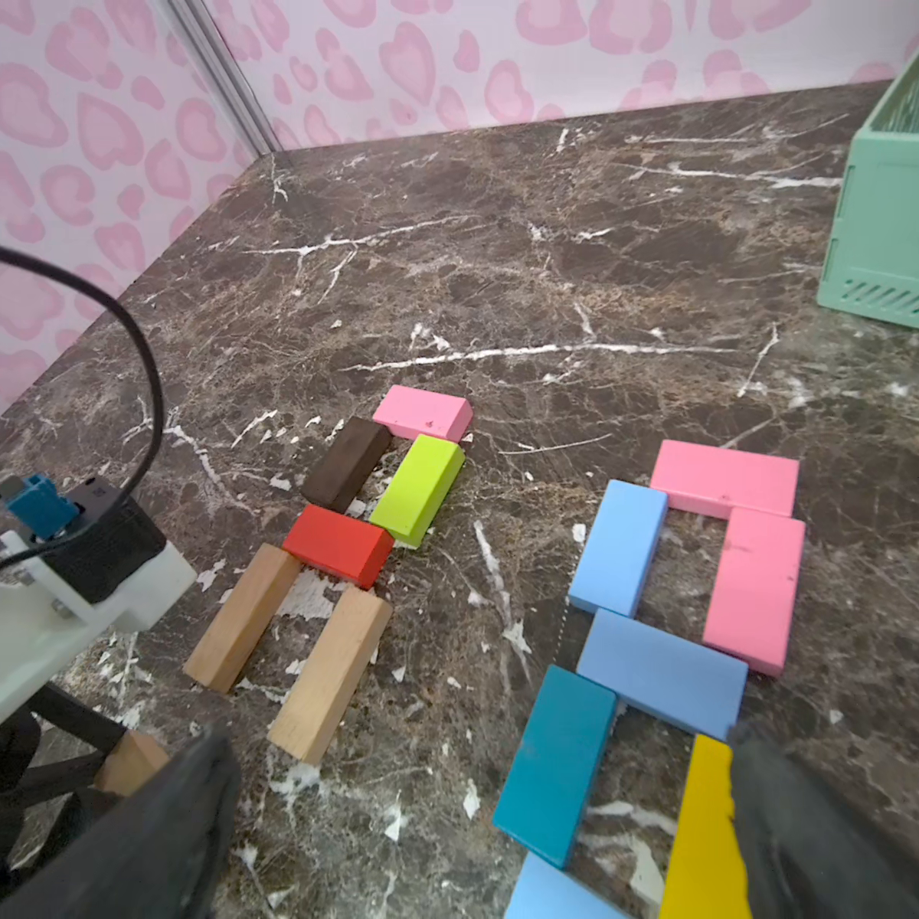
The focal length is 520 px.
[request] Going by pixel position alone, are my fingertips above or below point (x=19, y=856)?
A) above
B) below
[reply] A
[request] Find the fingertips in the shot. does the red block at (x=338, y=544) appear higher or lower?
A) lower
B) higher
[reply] B
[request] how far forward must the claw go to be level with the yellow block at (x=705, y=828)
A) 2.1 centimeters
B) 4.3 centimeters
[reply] B
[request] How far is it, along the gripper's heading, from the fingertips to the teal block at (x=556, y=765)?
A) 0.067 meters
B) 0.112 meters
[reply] A
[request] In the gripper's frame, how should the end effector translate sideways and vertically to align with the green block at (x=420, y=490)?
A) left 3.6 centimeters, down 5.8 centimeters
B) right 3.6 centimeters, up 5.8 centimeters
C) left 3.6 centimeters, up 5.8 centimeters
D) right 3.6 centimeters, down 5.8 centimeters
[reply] A
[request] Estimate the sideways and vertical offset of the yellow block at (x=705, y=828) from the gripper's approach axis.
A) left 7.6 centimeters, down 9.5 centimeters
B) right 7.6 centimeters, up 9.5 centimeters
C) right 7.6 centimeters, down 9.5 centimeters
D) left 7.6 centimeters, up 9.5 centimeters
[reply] C
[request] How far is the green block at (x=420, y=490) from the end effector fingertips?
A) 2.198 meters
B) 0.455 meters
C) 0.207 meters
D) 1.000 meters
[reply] C
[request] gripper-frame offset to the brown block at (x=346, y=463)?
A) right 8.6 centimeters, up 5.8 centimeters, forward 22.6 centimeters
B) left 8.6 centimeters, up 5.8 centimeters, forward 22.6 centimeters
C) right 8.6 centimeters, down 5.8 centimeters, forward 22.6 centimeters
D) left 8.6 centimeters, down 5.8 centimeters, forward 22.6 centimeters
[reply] D
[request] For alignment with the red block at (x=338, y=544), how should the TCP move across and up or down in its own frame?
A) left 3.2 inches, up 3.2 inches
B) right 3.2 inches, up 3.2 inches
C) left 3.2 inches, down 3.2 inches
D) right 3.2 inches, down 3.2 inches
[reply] C
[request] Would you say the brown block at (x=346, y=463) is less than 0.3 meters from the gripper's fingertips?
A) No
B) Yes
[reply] B
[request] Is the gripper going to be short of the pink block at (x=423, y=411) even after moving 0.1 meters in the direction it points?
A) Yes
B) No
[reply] A
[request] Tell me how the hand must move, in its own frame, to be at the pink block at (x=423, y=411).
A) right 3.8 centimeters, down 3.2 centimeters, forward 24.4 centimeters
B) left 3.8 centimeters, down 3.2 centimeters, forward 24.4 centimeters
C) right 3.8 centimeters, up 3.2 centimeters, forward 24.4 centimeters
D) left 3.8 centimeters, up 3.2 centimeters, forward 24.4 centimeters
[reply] B
